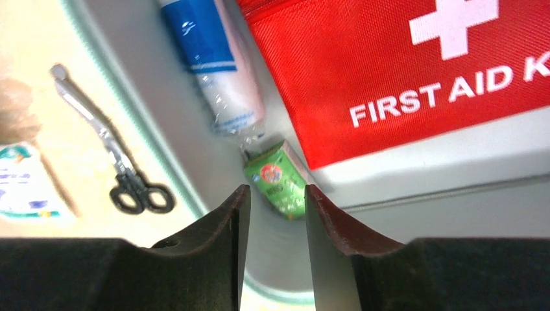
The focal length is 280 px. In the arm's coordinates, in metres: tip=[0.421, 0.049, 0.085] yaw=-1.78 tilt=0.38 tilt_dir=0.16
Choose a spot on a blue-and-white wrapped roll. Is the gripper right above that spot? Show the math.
Blue-and-white wrapped roll: pixel (220, 65)
Spot straight below the gripper: (289, 140)
Offset right in the picture ≈ -0.035 m
Offset up in the picture ≈ 0.056 m
Picture right, in the arm's axes = (cos(yaw), sin(yaw)) = (cos(-1.78), sin(-1.78)) = (-0.208, -0.978)
Picture up, in the arm's axes = (-sin(yaw), cos(yaw)) = (0.978, -0.208)
Move = offset right * picture right + offset up * picture up = -0.035 * (-0.208, -0.978) + 0.056 * (0.978, -0.208) = (0.062, 0.023) m
Target = tip + move = (0.421, 0.049) + (0.062, 0.023) = (0.483, 0.072) m
Distance to move = sqrt(0.062^2 + 0.023^2) = 0.066 m
Lined up (within 0.02 m)? 0.066 >= 0.02, so no
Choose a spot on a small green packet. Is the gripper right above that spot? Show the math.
Small green packet: pixel (278, 178)
Spot straight below the gripper: (289, 140)
Offset right in the picture ≈ -0.006 m
Offset up in the picture ≈ -0.024 m
Picture right, in the arm's axes = (cos(yaw), sin(yaw)) = (cos(-1.78), sin(-1.78)) = (-0.208, -0.978)
Picture up, in the arm's axes = (-sin(yaw), cos(yaw)) = (0.978, -0.208)
Move = offset right * picture right + offset up * picture up = -0.006 * (-0.208, -0.978) + (-0.024) * (0.978, -0.208) = (-0.022, 0.011) m
Target = tip + move = (0.421, 0.049) + (-0.022, 0.011) = (0.399, 0.060) m
Distance to move = sqrt((-0.022)^2 + 0.011^2) = 0.025 m
Lined up (within 0.02 m)? 0.025 >= 0.02, so no
